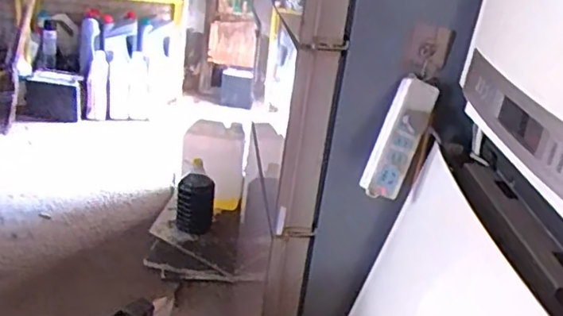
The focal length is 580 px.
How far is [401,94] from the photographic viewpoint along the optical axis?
0.886 metres

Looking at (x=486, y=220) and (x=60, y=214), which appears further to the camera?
(x=60, y=214)

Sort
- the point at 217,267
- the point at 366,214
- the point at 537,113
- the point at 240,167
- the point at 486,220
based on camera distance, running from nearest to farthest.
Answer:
the point at 537,113, the point at 486,220, the point at 366,214, the point at 217,267, the point at 240,167

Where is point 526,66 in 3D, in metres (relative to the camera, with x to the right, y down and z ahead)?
(0.280, -0.105, 0.661)

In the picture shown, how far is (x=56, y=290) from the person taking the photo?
75.83 inches

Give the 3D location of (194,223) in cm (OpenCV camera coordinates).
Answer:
(-32.0, 24.1, 211.9)

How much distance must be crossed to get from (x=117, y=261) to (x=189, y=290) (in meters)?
0.307

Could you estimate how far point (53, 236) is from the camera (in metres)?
2.173

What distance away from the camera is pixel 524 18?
0.687 metres

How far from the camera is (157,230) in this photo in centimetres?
209.9

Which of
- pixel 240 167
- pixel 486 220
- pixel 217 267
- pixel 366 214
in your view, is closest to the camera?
pixel 486 220

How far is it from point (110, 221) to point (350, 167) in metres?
1.466

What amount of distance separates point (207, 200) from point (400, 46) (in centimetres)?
132.6

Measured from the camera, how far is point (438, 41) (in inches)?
35.89

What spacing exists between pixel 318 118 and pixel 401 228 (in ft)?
0.743

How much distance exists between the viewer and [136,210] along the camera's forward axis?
87.16 inches

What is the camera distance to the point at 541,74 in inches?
24.73

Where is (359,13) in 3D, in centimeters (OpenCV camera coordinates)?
(12.0, -22.1, 88.3)

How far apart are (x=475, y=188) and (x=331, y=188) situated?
0.893 ft

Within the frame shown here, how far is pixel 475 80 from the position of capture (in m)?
0.777

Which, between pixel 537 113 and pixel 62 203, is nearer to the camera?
pixel 537 113

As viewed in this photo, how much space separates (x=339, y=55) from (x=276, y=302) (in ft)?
1.460

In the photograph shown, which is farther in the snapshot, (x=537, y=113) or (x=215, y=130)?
(x=215, y=130)
